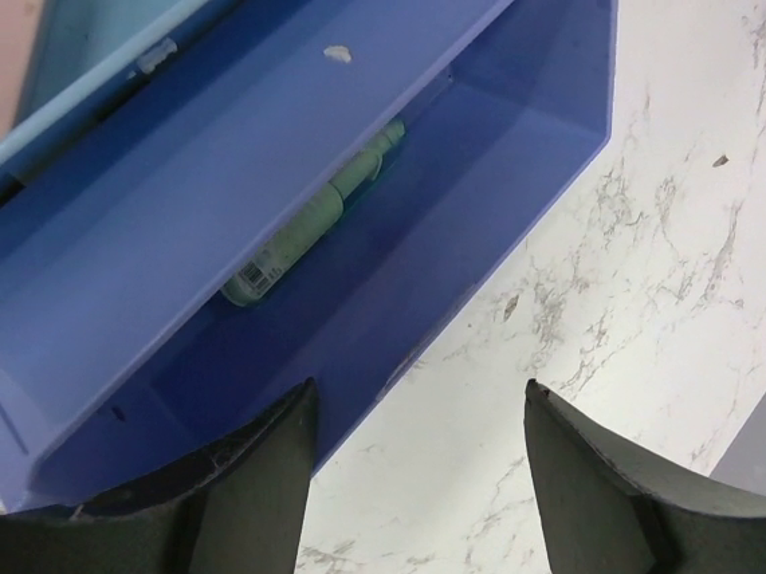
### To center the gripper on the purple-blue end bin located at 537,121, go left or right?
Hmm, right.

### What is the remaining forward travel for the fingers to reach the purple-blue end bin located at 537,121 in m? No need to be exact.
Something like 0.09 metres.

